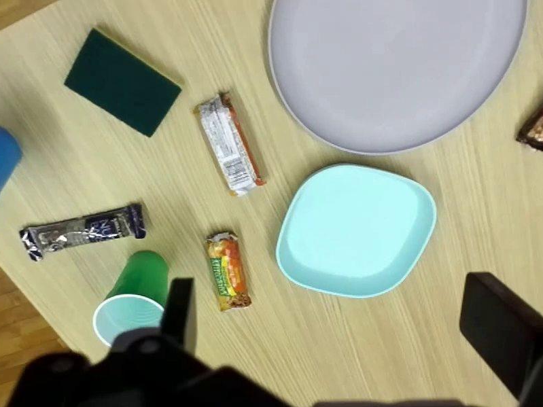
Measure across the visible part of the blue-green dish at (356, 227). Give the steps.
True size: about 18.6 cm
Edges: (286, 212), (423, 252)
Size in the image = sqrt((423 - 286)^2 + (252 - 212)^2) = 143 px
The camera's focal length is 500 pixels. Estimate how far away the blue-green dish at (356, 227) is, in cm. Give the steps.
Distance = focal length * true size / size in the image = 500 * 18.6 / 143 = 65.0 cm
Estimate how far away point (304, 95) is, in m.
0.558
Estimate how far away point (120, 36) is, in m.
0.531
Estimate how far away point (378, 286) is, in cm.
68.1
